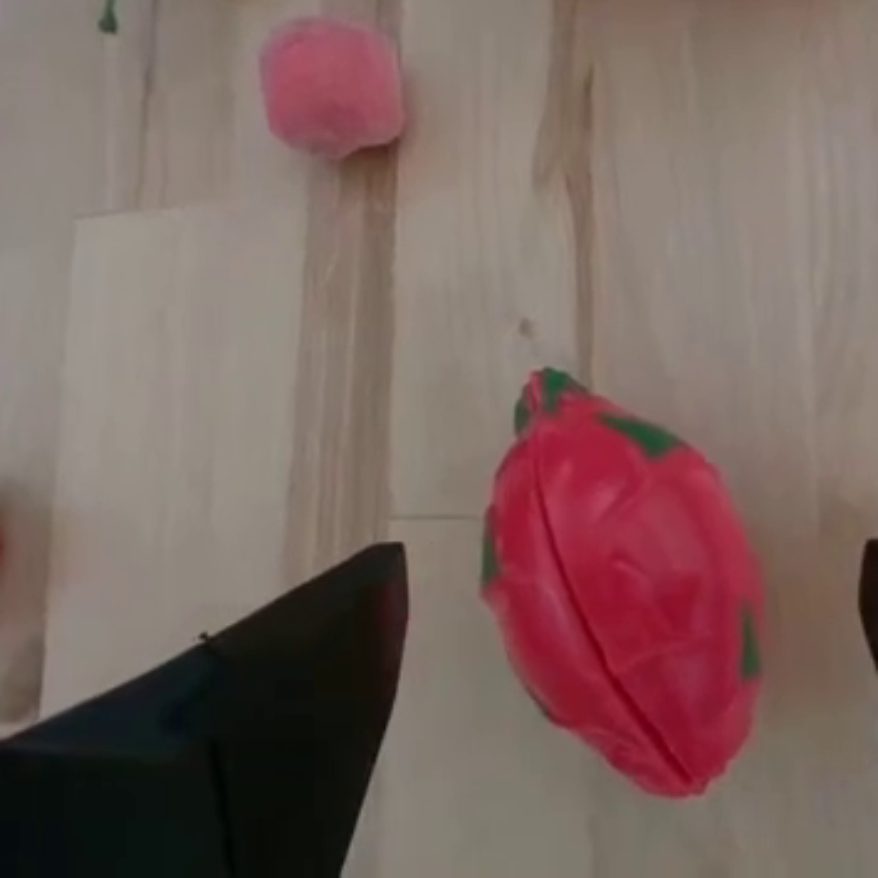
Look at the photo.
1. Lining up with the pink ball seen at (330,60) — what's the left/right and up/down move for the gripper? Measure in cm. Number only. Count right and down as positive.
[-6.0, -7.2]
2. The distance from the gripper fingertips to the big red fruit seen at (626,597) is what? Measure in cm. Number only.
1.6
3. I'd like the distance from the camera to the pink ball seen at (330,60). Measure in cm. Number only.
17.4
